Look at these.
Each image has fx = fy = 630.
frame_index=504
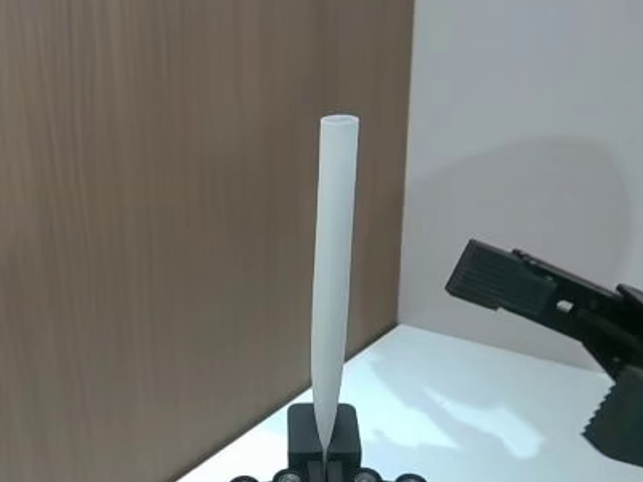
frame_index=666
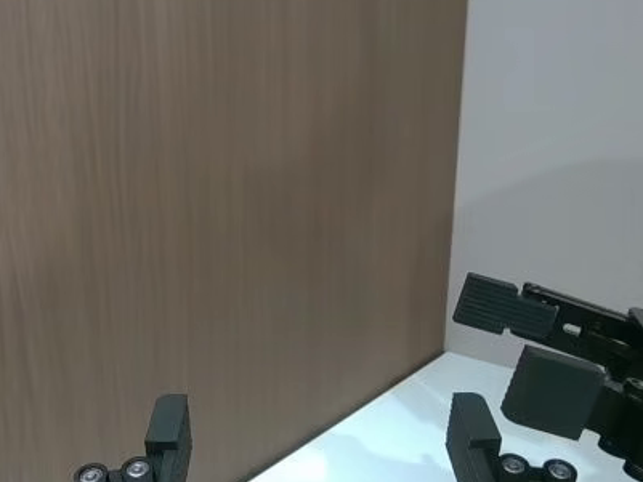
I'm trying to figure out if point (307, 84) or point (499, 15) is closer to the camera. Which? Point (307, 84)
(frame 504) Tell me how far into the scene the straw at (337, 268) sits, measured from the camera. 15 centimeters
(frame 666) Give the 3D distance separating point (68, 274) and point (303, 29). 27 centimeters
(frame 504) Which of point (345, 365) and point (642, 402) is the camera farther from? Point (345, 365)
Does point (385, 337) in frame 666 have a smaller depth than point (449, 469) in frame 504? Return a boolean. False
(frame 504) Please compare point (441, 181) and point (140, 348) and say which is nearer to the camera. Point (140, 348)
